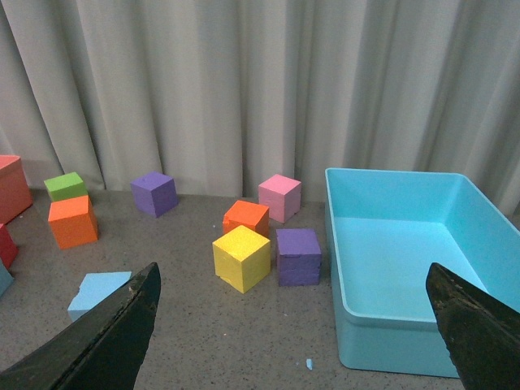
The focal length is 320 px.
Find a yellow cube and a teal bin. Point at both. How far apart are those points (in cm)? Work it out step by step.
Yellow cube: pixel (242, 251), depth ≈ 44.1 cm
Teal bin: pixel (394, 223), depth ≈ 60.7 cm
Gap in the image plane ≈ 27.8 cm
Depth gap = 60.7 - 44.1 = 16.6 cm
Distance = √(gap in the image plane² + depth gap²) = √(27.8² + 16.6²) = 32.4 cm
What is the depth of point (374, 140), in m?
0.662
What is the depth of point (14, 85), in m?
0.602
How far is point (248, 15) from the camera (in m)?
0.545
